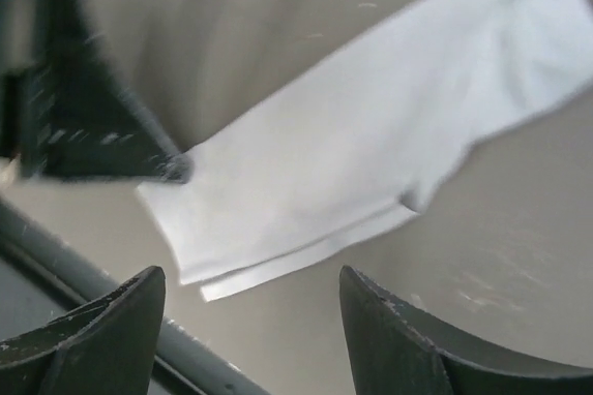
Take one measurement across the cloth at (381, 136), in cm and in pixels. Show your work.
Real span ≈ 9.1 cm
Opposite edges: (329, 57), (428, 206)
Span in the image = sqrt((428 - 329)^2 + (206 - 57)^2) = 179 px
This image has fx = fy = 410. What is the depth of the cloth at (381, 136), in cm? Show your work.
Distance from the camera = focal length * real span / span in the image = 410 * 9.1 / 179 = 20.8 cm
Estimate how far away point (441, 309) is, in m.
0.201
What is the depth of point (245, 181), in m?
0.228
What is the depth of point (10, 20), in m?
0.144
